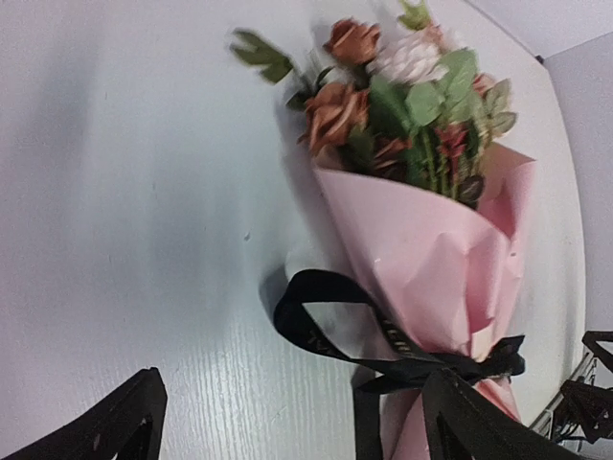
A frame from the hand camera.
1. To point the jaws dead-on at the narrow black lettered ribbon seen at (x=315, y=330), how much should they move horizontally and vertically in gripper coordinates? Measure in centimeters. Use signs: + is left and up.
-1.0, -5.7
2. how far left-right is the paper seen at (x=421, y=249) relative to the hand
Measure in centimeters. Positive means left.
-7.7
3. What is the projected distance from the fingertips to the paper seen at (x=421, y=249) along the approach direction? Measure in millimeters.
107
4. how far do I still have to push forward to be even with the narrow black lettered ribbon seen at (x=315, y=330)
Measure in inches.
3.4
